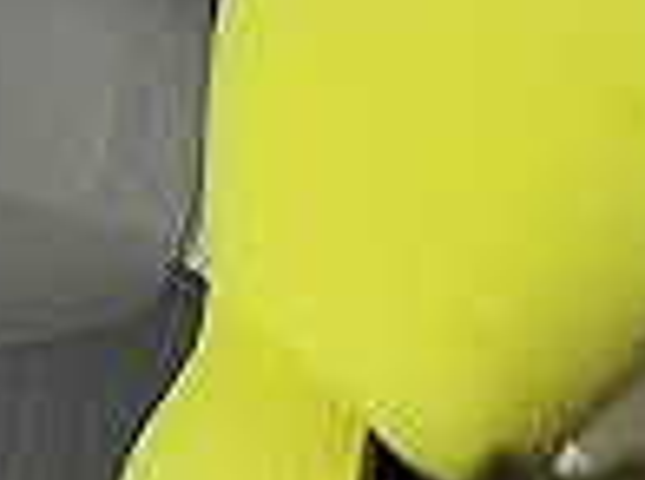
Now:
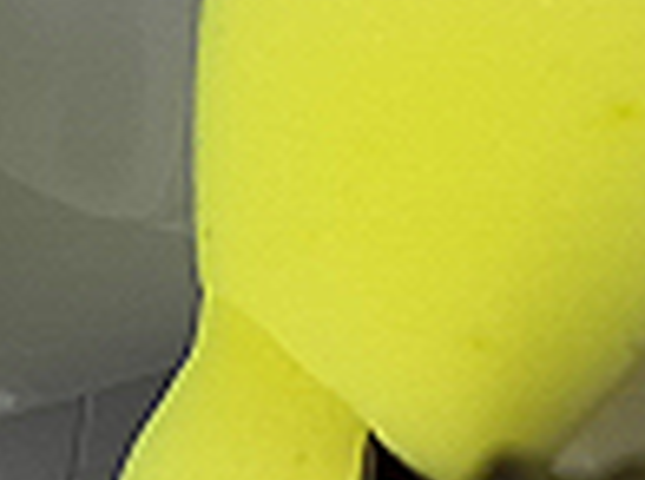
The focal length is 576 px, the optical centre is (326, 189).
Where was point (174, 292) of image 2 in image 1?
[98, 260]
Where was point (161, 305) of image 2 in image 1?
[88, 270]
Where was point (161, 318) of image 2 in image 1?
[88, 281]
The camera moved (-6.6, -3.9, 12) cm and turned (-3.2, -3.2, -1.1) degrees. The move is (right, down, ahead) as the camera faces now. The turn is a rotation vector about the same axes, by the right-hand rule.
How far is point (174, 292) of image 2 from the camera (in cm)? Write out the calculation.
Match in image 1: (98, 260)
Lens distortion: small
With the camera's turn undone = (98, 260) rotated by (3.2, 3.2, 1.1) degrees = (135, 222)
Shift in y = 222 - 292 = -70 px
Pixels from centre = 222 - 189 = 33 px
Depth = (focal length × move down - pixels from centre × move ahead) / shift = (576 × (-3.9) - 33 × 12) / (-70) = (-2246.4 - 396) / (-70) = -2642.4 / (-70) = 37.7 cm
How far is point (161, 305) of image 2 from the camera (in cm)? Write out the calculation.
Match in image 1: (88, 270)
Lens distortion: small
With the camera's turn undone = (88, 270) rotated by (3.2, 3.2, 1.1) degrees = (125, 232)
Shift in y = 232 - 305 = -73 px
Pixels from centre = 232 - 189 = 43 px
Depth = (focal length × move down - pixels from centre × move ahead) / shift = (576 × (-3.9) - 43 × 12) / (-73) = (-2246.4 - 516) / (-73) = -2762.4 / (-73) = 37.8 cm
